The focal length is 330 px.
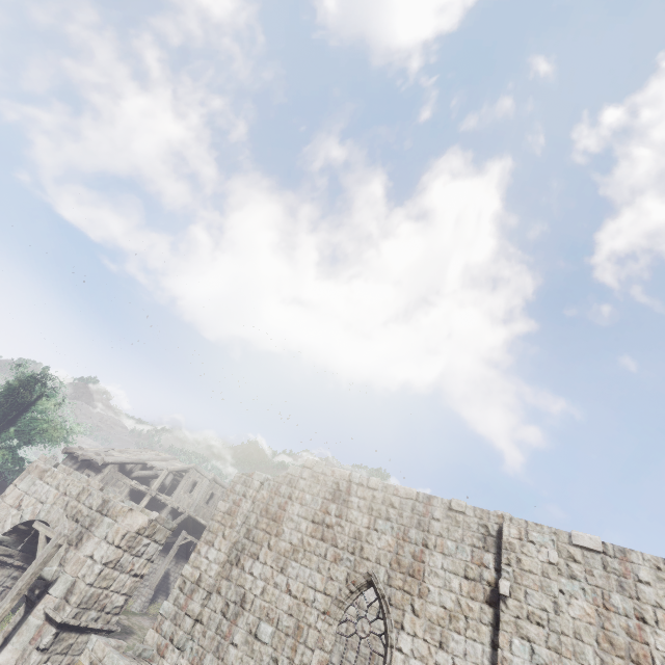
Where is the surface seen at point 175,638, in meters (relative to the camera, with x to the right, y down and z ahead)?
(-4.77, 9.27, 10.07)

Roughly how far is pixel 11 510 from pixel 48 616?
5835 mm

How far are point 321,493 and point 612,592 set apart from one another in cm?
839

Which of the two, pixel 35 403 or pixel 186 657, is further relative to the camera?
pixel 35 403

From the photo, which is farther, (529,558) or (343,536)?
(343,536)

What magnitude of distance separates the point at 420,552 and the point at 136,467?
1163 inches

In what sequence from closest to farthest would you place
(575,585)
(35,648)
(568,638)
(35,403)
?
(568,638), (575,585), (35,648), (35,403)

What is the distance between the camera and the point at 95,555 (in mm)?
12414

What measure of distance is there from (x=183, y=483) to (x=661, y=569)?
27860 millimetres

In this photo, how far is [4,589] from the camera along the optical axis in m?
14.3

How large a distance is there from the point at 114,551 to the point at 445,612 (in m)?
11.8

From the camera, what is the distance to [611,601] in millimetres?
8156

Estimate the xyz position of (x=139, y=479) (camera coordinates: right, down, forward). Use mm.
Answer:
(-16394, 12506, 28281)

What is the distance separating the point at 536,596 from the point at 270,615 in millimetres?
7452

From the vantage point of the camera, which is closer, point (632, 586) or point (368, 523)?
point (632, 586)

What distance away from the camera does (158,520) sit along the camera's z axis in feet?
46.4

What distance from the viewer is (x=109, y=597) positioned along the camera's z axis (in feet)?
41.3

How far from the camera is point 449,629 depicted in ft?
28.4

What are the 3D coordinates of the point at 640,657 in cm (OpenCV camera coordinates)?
(688, 725, 742)

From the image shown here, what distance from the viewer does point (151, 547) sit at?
46.0 feet

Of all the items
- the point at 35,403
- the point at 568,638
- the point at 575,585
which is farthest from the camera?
the point at 35,403

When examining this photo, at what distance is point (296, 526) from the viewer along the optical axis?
38.2 ft

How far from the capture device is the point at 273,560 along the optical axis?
36.4 ft
